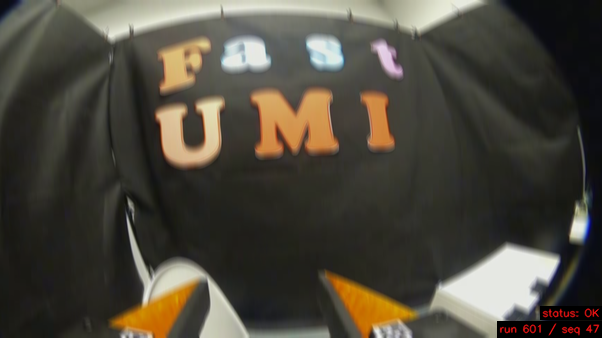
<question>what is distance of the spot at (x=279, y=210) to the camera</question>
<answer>106.8 centimetres.</answer>
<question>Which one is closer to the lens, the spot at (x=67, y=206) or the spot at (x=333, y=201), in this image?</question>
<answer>The spot at (x=67, y=206).</answer>
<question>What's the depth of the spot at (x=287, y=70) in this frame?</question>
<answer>110.4 centimetres.</answer>
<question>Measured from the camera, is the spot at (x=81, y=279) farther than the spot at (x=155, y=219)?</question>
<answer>No.</answer>
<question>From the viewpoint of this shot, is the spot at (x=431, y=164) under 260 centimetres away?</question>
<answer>Yes.</answer>
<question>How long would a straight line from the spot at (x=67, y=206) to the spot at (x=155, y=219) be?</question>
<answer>53.2 centimetres.</answer>
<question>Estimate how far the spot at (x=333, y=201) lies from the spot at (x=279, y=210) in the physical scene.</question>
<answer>27.0 centimetres.</answer>
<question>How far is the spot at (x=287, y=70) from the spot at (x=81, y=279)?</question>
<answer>148.3 centimetres.</answer>
